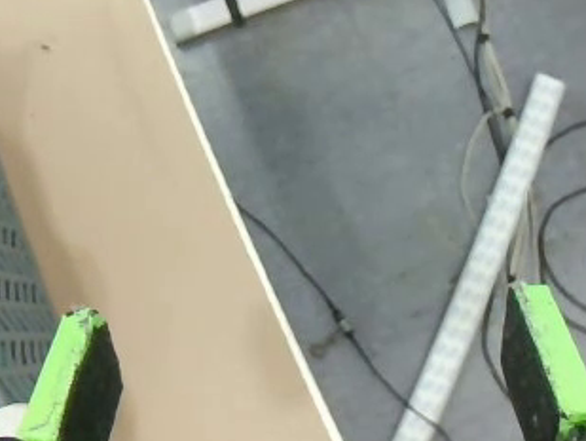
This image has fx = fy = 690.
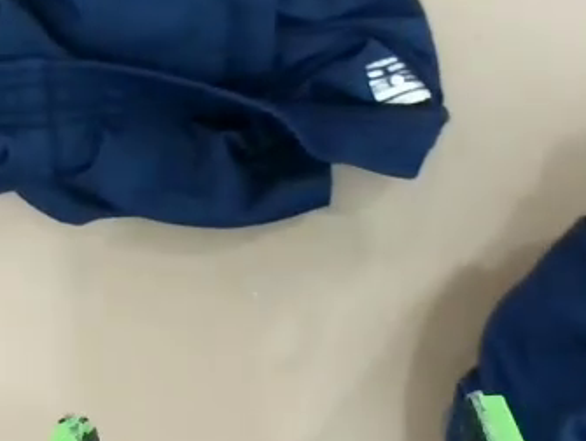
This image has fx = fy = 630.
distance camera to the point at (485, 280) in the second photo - 0.36 m
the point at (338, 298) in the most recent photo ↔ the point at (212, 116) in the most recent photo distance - 0.12 m
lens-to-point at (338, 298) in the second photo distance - 0.35 m
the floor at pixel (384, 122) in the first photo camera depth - 1.32 m
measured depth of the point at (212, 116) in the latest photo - 0.30 m
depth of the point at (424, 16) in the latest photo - 0.32 m
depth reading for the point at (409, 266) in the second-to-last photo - 1.28 m
